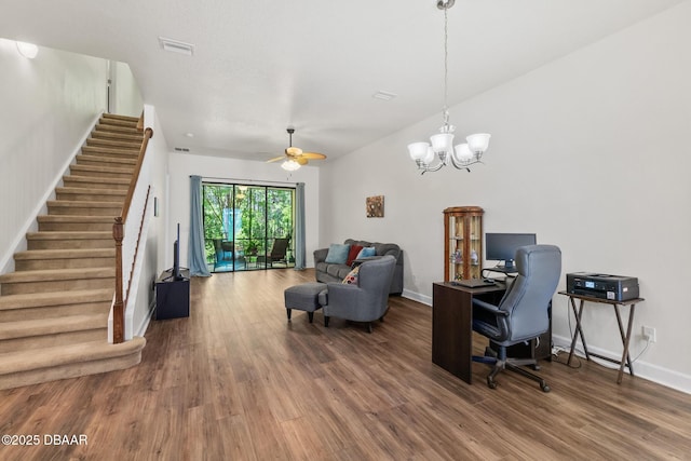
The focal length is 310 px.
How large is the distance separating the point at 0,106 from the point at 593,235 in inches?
235

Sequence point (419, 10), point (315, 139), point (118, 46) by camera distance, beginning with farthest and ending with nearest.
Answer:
point (315, 139) > point (118, 46) > point (419, 10)

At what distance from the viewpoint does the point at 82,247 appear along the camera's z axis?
381cm

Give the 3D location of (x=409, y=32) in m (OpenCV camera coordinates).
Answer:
(0.59, -1.81, 2.80)

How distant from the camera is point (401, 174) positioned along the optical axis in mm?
5664

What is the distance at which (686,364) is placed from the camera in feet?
7.97

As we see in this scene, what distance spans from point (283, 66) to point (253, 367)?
316cm

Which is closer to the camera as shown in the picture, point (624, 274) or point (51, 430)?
point (51, 430)

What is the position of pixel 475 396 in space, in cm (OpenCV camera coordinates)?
(100, 128, 236)

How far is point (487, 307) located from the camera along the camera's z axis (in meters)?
2.46

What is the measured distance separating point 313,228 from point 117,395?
23.0ft

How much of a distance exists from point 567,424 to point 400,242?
3.87 m

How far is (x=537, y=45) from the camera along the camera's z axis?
9.87ft

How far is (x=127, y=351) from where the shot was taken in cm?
277

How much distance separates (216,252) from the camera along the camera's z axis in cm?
821

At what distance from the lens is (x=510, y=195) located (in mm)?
3752

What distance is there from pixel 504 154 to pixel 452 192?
3.03 feet

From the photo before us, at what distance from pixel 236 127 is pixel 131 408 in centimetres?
464

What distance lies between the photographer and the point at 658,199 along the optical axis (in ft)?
8.43

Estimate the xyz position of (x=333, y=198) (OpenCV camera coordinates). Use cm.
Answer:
(-34, -89, 836)

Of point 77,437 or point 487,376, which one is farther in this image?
point 487,376

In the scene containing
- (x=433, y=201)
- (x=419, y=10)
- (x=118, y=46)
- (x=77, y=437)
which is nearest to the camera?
(x=77, y=437)
